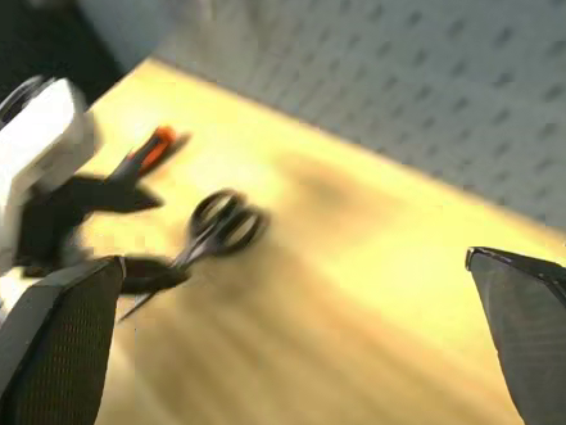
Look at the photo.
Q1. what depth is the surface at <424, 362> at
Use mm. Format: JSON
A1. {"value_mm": 292}

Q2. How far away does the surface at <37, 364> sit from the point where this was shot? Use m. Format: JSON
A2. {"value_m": 0.065}

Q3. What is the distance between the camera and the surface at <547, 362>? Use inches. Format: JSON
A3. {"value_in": 3.1}

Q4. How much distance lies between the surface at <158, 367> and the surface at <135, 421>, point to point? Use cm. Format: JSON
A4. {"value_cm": 3.8}

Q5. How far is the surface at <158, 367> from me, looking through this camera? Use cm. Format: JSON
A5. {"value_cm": 34.2}

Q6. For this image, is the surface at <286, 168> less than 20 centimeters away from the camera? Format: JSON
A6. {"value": false}

